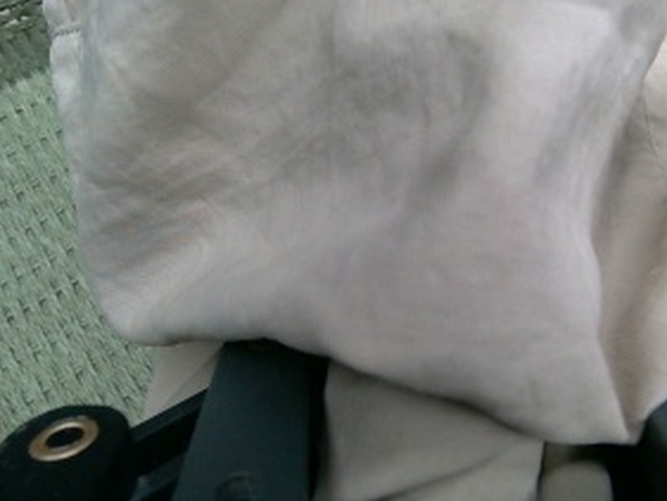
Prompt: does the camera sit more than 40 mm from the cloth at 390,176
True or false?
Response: True

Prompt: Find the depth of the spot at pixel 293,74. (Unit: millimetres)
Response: 78 mm

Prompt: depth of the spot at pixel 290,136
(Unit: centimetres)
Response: 7.9 cm

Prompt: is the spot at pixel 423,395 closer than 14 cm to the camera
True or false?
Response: True

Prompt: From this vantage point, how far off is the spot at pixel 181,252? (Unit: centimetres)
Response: 8.4 cm

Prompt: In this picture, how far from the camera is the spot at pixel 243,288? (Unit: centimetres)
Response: 7.6 cm

